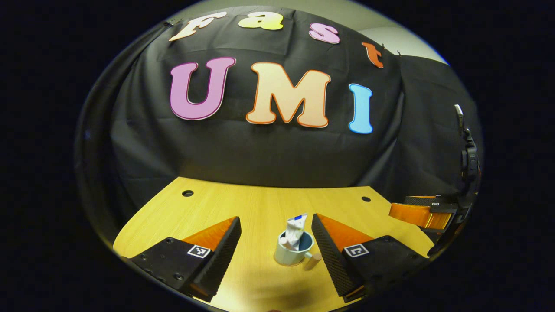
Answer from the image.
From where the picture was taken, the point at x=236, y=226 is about 12.4cm away.
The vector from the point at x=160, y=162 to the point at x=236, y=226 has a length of 62.2cm.
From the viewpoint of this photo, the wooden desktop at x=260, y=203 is 53.5cm away.
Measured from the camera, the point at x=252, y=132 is 53.6cm away.
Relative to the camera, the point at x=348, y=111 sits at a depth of 56.9cm.
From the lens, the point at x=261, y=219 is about 44.7cm away.
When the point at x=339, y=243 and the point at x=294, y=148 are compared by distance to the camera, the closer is the point at x=339, y=243.
